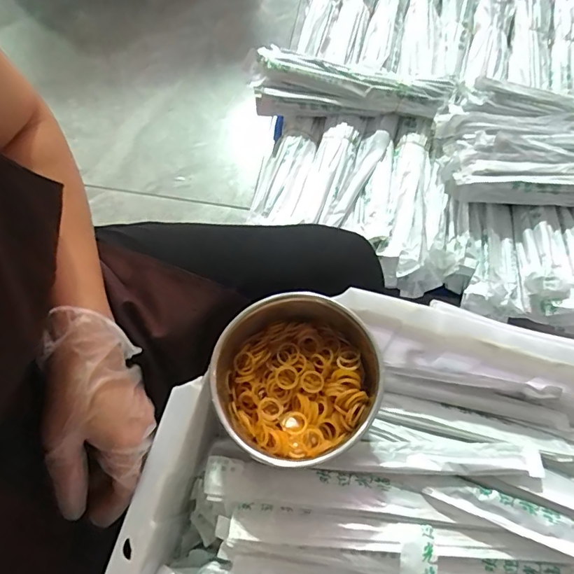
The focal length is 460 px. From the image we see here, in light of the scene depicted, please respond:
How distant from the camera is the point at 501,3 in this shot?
2.460 feet

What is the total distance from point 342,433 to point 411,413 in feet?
0.251

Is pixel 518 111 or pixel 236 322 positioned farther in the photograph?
pixel 518 111

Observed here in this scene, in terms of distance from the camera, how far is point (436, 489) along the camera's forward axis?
0.377 meters

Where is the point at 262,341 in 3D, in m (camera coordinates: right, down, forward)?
(-0.021, 0.047, 0.400)

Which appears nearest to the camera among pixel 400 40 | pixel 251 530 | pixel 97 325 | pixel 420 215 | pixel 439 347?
pixel 97 325

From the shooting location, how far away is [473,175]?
21.83 inches

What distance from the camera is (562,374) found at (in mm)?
377

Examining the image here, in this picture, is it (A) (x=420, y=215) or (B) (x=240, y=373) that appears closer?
(B) (x=240, y=373)

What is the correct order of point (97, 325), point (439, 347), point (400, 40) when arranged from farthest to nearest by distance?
point (400, 40), point (439, 347), point (97, 325)

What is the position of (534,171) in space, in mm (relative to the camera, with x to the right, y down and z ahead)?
(301, -140, 558)

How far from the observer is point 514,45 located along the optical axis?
72.2 cm

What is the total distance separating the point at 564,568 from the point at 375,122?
1.860 feet

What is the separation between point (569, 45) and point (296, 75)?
453mm

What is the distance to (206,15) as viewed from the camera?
113.1 cm

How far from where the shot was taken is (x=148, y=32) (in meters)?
1.135

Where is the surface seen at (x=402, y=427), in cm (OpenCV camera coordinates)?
(10.1, 12.3, 40.3)

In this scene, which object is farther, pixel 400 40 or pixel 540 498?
pixel 400 40

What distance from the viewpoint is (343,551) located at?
14.33 inches

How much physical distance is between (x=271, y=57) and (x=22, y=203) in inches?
19.60

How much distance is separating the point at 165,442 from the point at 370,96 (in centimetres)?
53.0

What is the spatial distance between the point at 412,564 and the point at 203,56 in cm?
108.4

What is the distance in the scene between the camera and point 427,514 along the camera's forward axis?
1.222 feet
